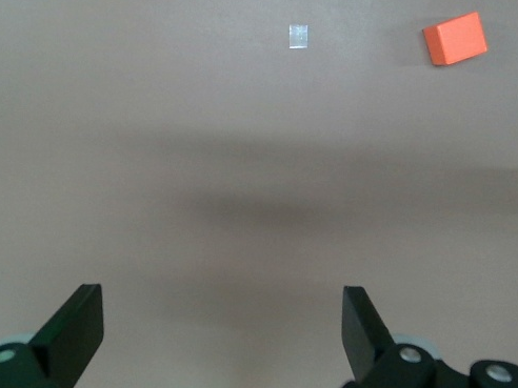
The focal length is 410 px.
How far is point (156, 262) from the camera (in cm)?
61.1
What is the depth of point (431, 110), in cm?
54.5
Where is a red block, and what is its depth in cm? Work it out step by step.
Pixel: (455, 39)
Edges: (449, 20), (462, 59)
Size in pixels = sqrt((462 - 449)^2 + (59 - 20)^2) = 41 px
Actual size ≈ 4.9 cm
Distance = focal length * actual size / size in pixels = 410 * 4.9 / 41 = 49.0 cm
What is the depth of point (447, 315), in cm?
59.4
